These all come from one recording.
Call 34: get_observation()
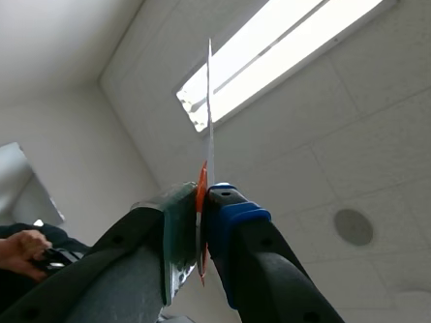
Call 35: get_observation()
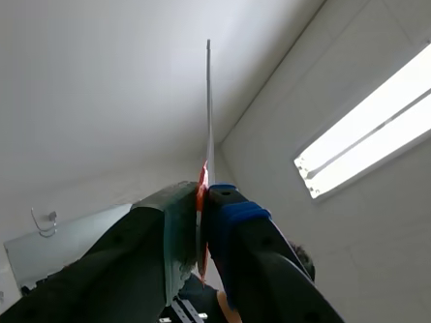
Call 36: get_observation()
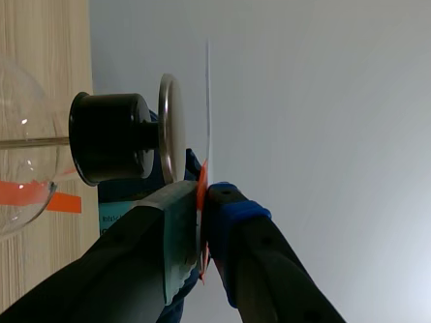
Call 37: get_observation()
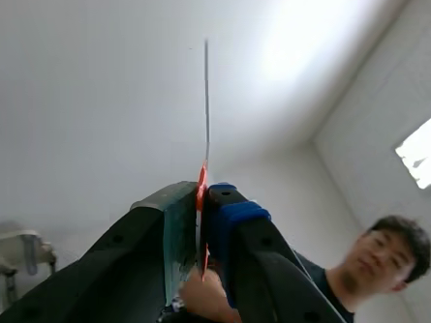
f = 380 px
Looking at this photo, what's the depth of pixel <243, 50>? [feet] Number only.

4.7

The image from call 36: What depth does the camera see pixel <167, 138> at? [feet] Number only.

0.5

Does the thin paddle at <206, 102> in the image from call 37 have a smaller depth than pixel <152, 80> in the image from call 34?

yep

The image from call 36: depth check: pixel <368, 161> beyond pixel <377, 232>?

nope

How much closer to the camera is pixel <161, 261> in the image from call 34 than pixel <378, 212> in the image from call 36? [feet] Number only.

3.6

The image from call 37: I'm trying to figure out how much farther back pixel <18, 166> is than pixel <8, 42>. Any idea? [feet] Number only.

1.6

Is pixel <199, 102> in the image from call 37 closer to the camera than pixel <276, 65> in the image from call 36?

nope

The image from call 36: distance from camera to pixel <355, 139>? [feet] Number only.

3.4

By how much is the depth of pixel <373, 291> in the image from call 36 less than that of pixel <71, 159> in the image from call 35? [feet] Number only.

1.9

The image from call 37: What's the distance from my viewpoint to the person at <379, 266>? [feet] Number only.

2.6

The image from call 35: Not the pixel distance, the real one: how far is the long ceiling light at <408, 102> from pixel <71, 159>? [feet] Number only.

5.3

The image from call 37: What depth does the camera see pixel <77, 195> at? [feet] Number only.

6.4

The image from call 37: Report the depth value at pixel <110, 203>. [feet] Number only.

7.1

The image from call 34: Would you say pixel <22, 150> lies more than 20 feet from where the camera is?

nope

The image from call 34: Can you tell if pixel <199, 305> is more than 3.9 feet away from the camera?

yep

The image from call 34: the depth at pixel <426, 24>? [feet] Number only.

3.5

